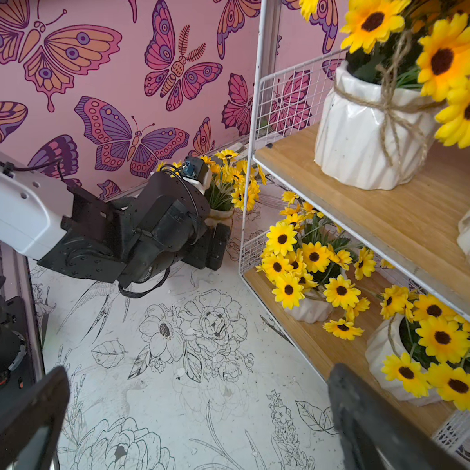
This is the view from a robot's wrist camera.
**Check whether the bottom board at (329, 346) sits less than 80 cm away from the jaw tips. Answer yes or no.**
Yes.

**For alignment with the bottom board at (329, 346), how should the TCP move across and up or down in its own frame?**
18.8 cm right, 22.4 cm down.

